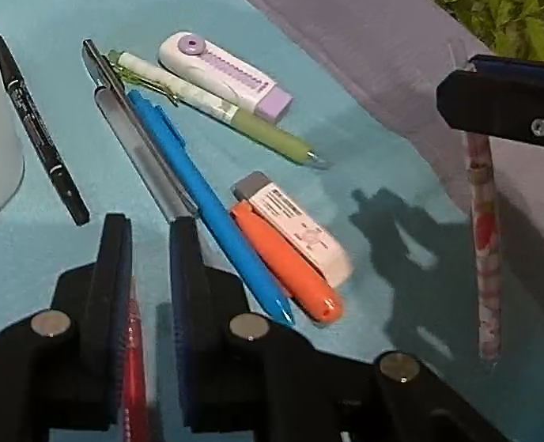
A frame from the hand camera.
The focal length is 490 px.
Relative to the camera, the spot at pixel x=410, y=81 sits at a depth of 12 in.
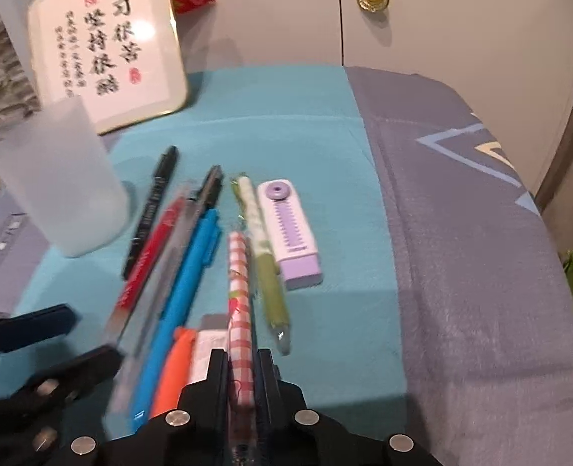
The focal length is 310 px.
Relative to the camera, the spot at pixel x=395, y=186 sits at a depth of 9 in.
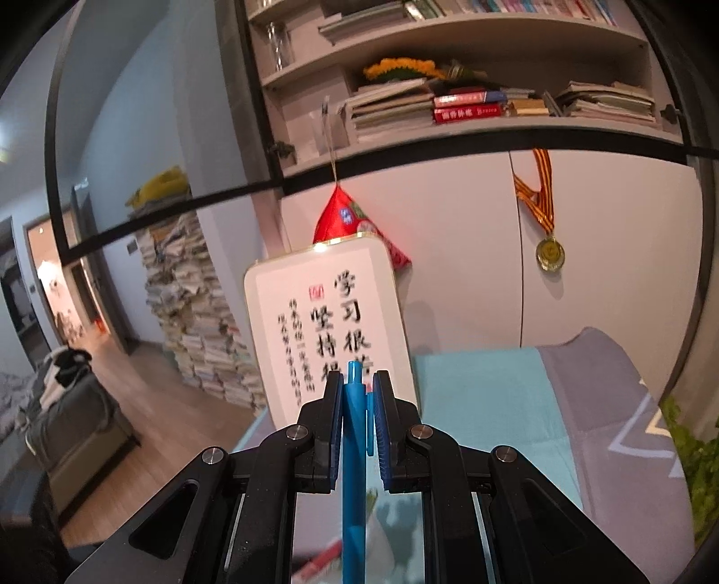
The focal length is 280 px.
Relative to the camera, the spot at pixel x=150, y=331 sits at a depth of 85 in.
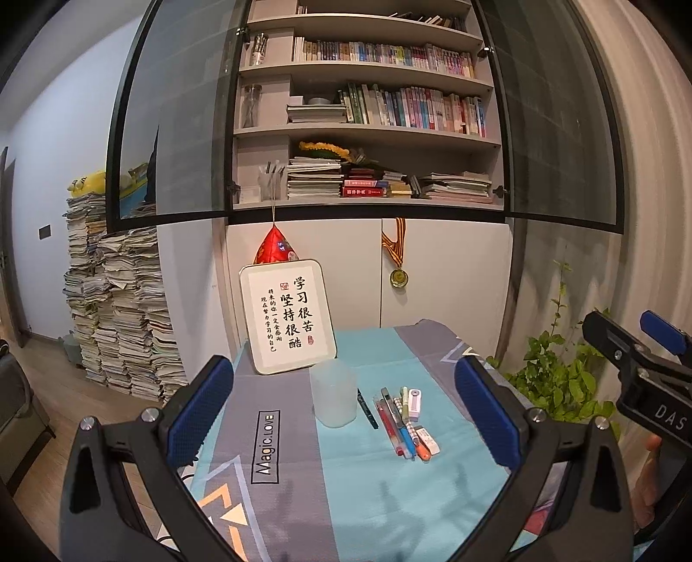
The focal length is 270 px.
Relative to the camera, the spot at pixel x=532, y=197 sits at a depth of 31 in.
